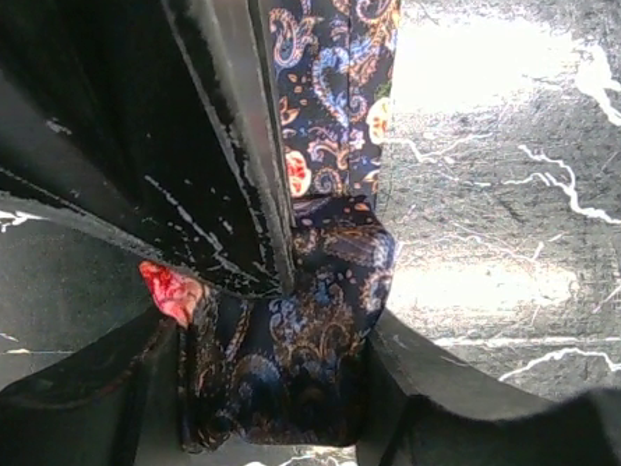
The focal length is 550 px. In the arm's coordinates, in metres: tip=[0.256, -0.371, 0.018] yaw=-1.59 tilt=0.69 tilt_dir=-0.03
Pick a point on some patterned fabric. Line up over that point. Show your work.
Patterned fabric: pixel (271, 369)
Going straight down, the gripper lands at: (276, 291)
Error right in the image ≈ -0.001 m
Error up in the image ≈ -0.004 m
Image right, in the arm's axes = (cos(yaw), sin(yaw)) = (cos(-1.59), sin(-1.59)) = (-0.019, -1.000)
Image up, in the arm's axes = (-sin(yaw), cos(yaw)) = (1.000, -0.019)
Move = error right × image right + error up × image up = -0.001 × (-0.019, -1.000) + (-0.004) × (1.000, -0.019) = (-0.004, 0.001) m
Goal = tip + move = (0.256, -0.371) + (-0.004, 0.001) = (0.252, -0.370) m
Length of the move = √((-0.004)² + 0.001²) = 0.004 m
Lined up before moving (within 0.02 m)? 0.004 < 0.02, so yes
